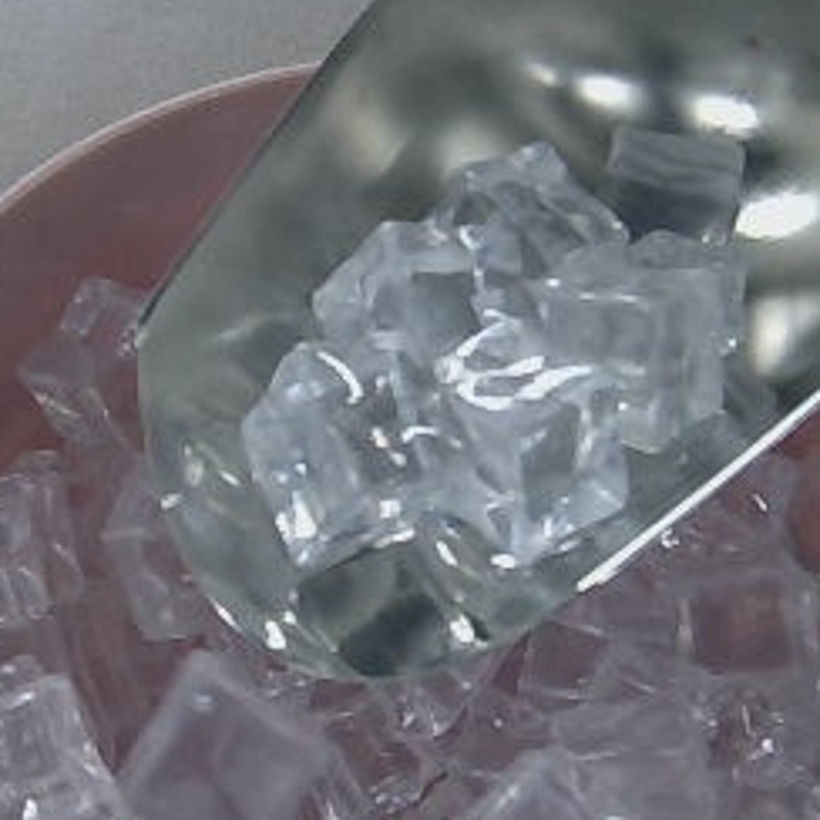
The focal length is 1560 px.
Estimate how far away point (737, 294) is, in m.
0.24
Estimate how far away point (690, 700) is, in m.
0.24
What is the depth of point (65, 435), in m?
0.26
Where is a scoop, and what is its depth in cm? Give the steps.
Pixel: (562, 21)
Edge pixels: (355, 28), (728, 475)
Span in the image = √((728 - 355)² + (475 - 28)²) = 582 px
Physical span ≈ 9.4 cm
Distance from the camera = focal length · physical span / span in the image = 1560 · 9.4 / 582 = 25.2 cm
